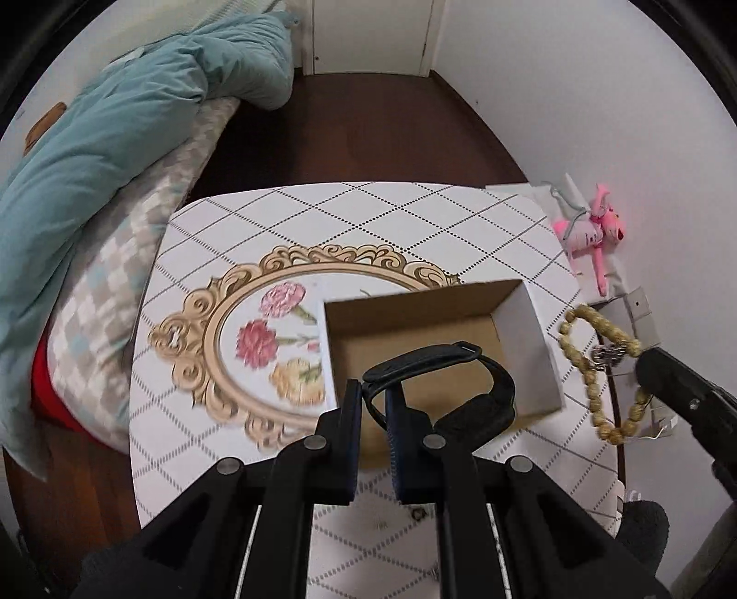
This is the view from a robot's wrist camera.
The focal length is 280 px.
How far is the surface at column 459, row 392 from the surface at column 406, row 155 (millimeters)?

The distance is about 1107 mm.

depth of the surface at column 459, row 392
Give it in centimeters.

Close to 24.6 cm.

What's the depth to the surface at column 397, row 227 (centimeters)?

That's 32.1 cm.

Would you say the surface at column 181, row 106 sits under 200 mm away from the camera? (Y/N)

N

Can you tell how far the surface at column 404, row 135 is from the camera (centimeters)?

I'd estimate 113.8 cm.

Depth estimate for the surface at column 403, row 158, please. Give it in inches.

Maybe 41.5 in.

